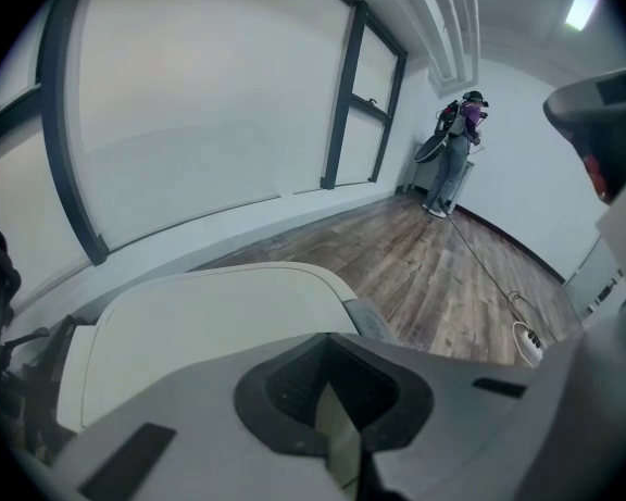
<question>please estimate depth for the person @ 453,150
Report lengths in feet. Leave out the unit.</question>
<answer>4.1</answer>
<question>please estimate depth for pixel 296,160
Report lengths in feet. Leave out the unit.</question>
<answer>3.7</answer>
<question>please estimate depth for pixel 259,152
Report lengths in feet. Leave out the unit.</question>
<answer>3.0</answer>
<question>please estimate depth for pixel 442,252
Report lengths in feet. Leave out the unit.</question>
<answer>3.3</answer>
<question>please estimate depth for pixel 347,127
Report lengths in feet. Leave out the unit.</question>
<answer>4.1</answer>
